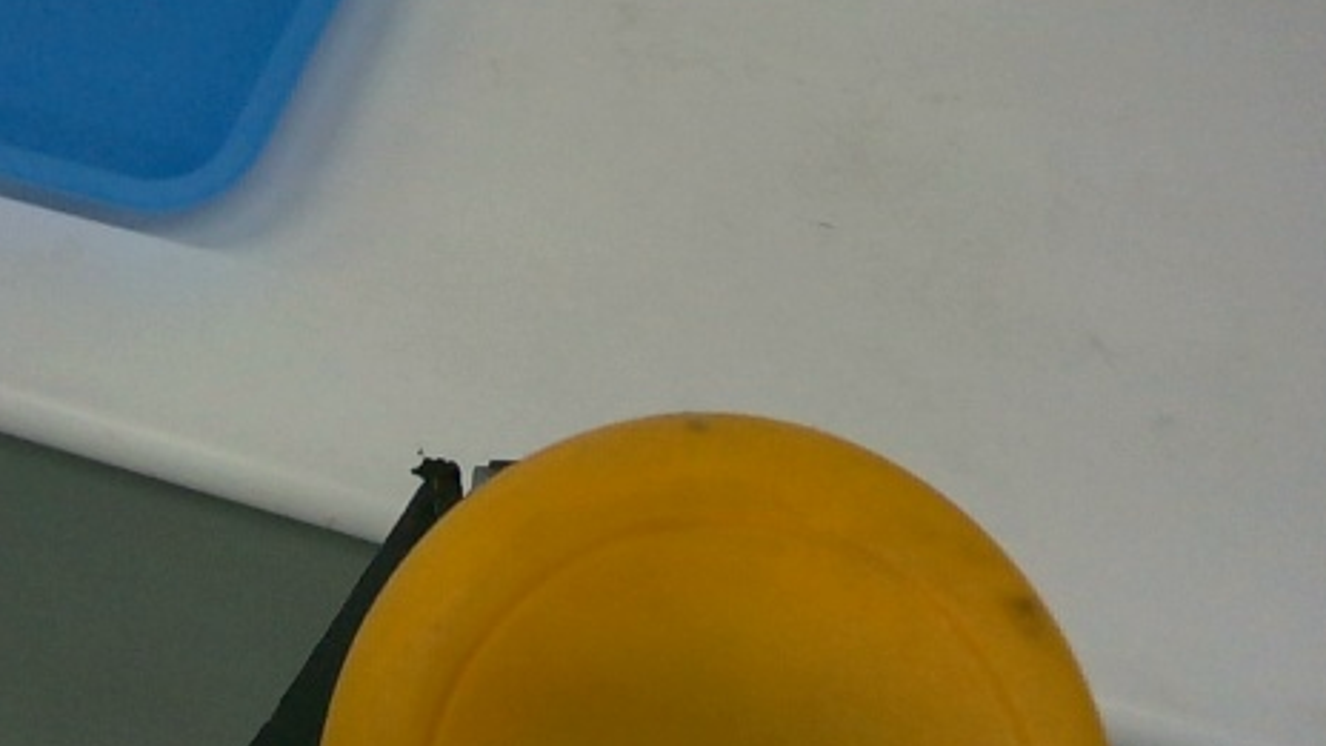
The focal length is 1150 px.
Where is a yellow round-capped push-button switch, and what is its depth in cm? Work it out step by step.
Location: (721, 698)
Opposite edges: (344, 668), (1078, 668)
Span in the image = 1078 − 344 = 734 px
Real span ≈ 4.3 cm
Depth = focal length × real span ÷ span in the image = 1150 × 4.3 ÷ 734 = 6.7 cm
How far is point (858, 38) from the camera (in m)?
0.48
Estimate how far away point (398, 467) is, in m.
0.36
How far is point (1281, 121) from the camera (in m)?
0.47
